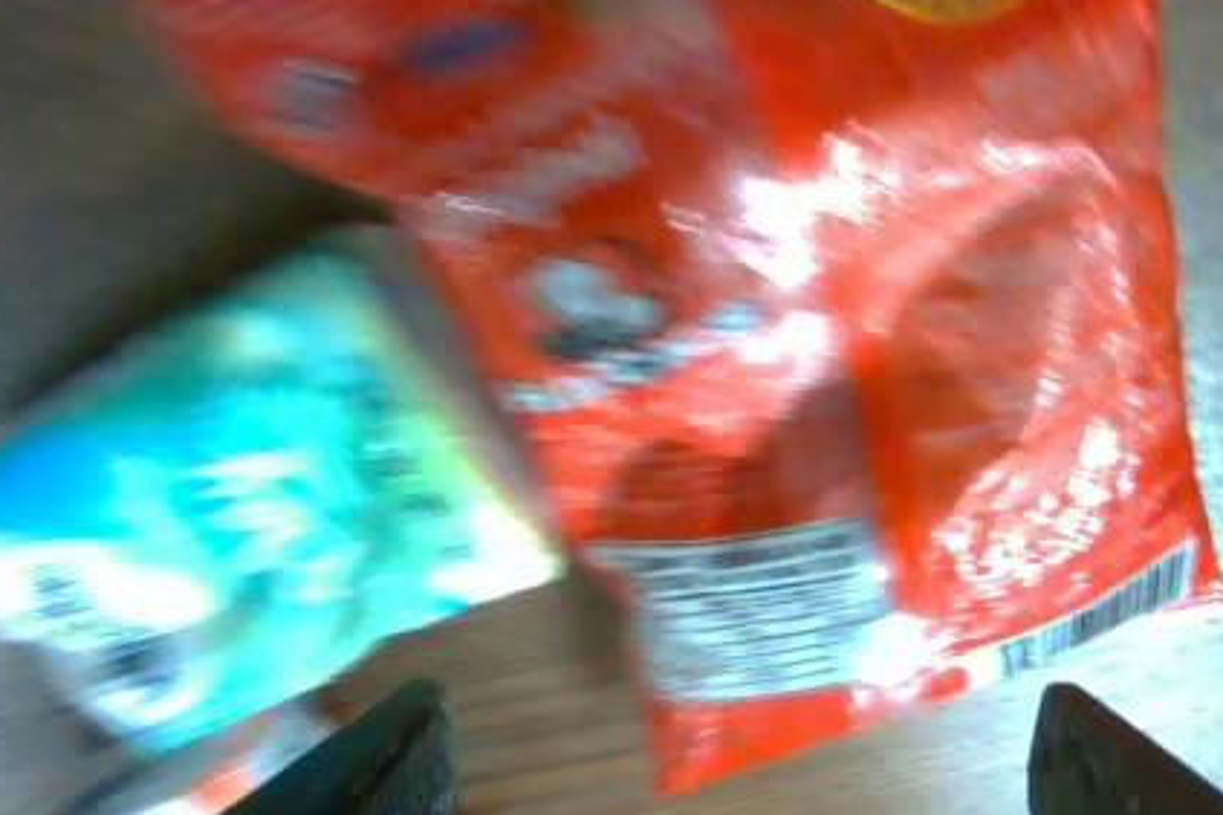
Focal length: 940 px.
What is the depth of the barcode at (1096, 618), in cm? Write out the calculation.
True size: about 3.6 cm
Opposite edges: (1000, 673), (1192, 565)
Size in pixels = sqrt((1192 - 1000)^2 + (673 - 565)^2) = 220 px
Depth = focal length * true size / size in pixels = 940 * 3.6 / 220 = 15.4 cm
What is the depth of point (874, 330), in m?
0.119
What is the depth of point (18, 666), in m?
0.159
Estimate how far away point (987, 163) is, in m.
0.110
